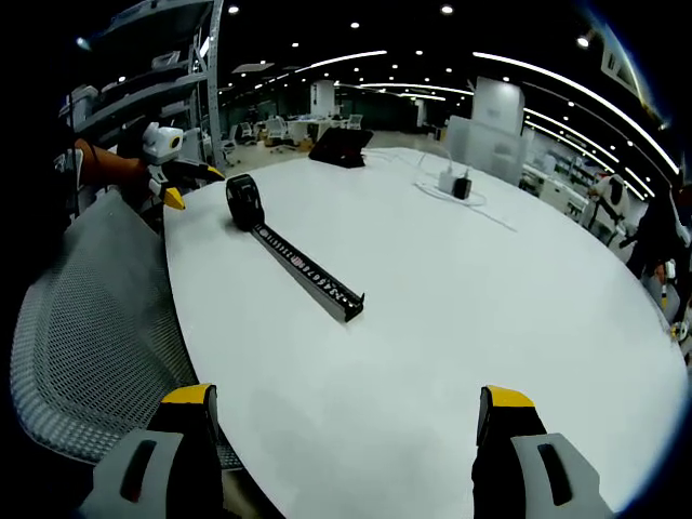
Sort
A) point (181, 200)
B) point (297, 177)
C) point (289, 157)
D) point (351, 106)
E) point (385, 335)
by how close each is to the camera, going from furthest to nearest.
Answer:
point (351, 106), point (289, 157), point (297, 177), point (181, 200), point (385, 335)

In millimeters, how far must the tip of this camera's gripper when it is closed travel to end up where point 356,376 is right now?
54

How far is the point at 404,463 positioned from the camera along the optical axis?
119 millimetres

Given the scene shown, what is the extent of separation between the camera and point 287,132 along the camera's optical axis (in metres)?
3.886

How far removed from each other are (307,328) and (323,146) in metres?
0.705

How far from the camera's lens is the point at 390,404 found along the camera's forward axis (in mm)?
156

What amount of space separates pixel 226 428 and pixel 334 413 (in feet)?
0.285

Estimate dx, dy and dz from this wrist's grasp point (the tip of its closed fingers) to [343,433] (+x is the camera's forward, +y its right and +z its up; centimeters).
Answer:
(1.3, -0.8, -5.3)

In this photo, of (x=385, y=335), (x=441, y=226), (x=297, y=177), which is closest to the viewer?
(x=385, y=335)

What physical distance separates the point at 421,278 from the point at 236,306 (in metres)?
0.216

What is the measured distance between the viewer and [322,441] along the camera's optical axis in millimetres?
132

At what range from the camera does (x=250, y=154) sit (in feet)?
12.016

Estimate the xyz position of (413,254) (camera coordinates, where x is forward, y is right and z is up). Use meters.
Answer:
(0.306, 0.090, 0.028)

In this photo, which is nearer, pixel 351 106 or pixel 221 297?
pixel 221 297

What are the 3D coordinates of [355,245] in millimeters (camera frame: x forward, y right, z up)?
(314, 10, 40)

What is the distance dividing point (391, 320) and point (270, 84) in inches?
244.22

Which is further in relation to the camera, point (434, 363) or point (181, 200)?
point (181, 200)

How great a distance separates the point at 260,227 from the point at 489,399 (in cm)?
35.4

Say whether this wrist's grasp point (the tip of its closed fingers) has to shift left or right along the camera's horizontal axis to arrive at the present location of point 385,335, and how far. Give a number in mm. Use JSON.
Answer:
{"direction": "right", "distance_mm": 31}

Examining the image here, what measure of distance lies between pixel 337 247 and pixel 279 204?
0.605 ft

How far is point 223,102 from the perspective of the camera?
3.652 m

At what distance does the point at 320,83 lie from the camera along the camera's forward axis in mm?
4170

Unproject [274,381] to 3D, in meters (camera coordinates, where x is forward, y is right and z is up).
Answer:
(0.167, -0.061, -0.087)

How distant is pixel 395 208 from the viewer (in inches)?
16.41

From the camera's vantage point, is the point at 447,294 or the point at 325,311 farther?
the point at 447,294

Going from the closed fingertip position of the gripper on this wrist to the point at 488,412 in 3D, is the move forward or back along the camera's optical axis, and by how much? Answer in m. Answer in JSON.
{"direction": "back", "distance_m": 0.051}

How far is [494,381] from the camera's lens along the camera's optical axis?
0.165 metres
